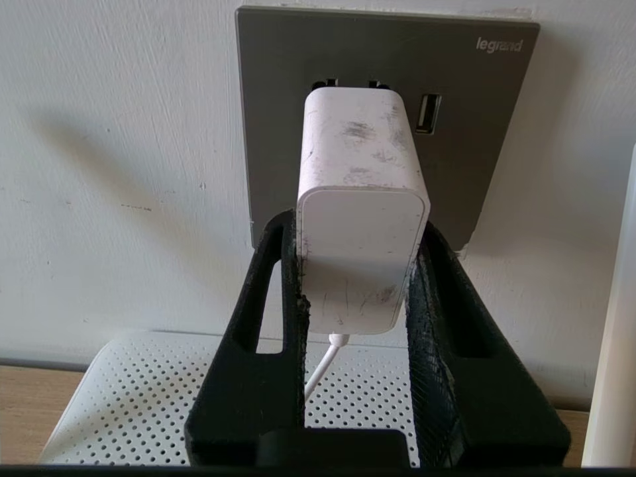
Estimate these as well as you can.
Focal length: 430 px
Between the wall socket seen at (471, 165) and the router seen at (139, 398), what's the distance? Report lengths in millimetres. 170
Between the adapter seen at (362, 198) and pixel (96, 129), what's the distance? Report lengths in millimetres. 111
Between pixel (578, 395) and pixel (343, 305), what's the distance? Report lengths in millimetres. 182
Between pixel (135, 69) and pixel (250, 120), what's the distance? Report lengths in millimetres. 42
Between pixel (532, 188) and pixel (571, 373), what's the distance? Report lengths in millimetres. 114
